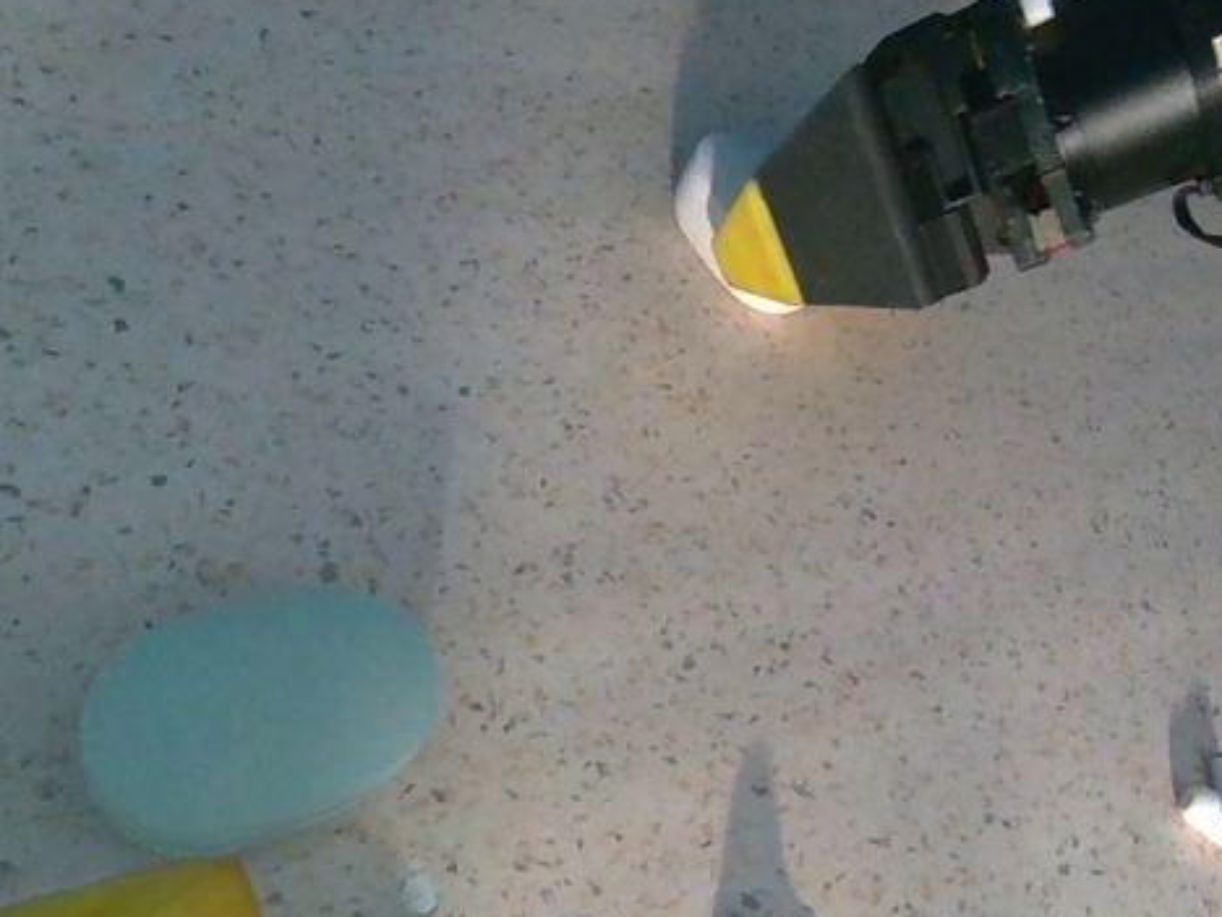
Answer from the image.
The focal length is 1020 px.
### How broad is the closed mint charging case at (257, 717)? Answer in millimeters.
42

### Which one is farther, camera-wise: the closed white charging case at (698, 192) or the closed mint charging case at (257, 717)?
closed white charging case

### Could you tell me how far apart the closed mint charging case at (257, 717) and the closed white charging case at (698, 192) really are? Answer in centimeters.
20.7

